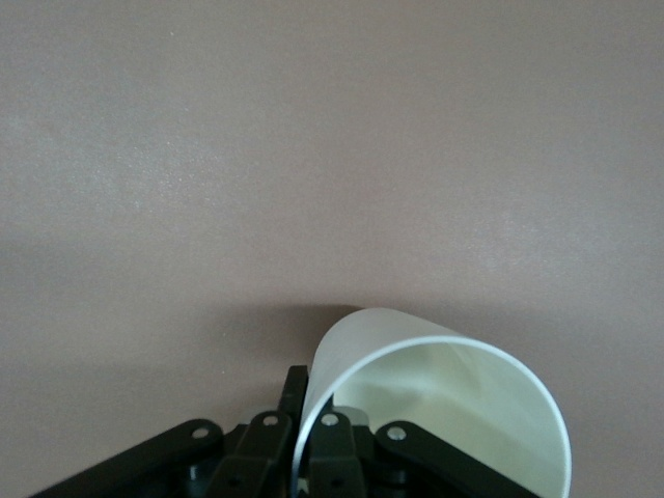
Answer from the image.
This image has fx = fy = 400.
- Let me know the depth of pixel (x=315, y=260). Answer in centimetres. Roughly is fine. Number only.
= 19
- depth of pixel (x=395, y=410)
Answer in centimetres. Roughly is fine. Number only.
= 19
- Estimate the distance between the camera and pixel (x=431, y=117). Answer in centimetres. Roughly is fine. Number only.
= 20
- depth of pixel (x=427, y=287)
Answer in centimetres. Roughly is fine. Number only.
= 20
- distance from camera to pixel (x=144, y=77) in centimetres? Roughly is fine. Number only.
= 19
